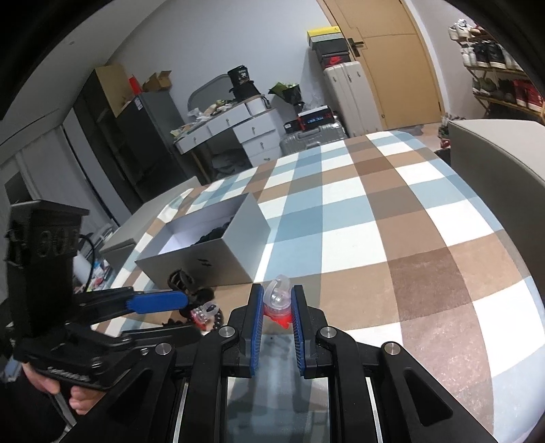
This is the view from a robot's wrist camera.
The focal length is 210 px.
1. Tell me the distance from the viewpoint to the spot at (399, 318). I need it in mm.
128
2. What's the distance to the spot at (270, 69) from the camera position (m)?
1.544
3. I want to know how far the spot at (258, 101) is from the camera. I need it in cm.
145.6
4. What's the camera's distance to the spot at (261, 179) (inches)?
19.4
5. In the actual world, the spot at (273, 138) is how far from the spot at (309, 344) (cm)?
175.7
